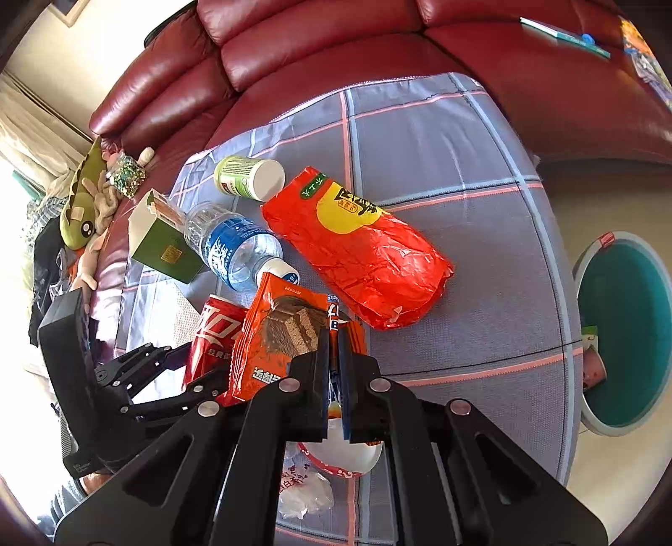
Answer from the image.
Q: Find the depth of the red leather sofa at pixel (336, 54).
A: approximately 555 millimetres
Q: Do you think point (360, 108) or the large red snack bag at pixel (357, 247) is closer to the camera?
A: the large red snack bag at pixel (357, 247)
Q: Work out how far point (350, 88) is from the small white cup at pixel (344, 458).
A: approximately 444 millimetres
Q: Let me know whether the orange wafer wrapper at pixel (276, 335) is farther from the camera than 60 millimetres. Return a boolean.
A: true
Q: What's the distance from my viewpoint to point (529, 153)?
A: approximately 315 millimetres
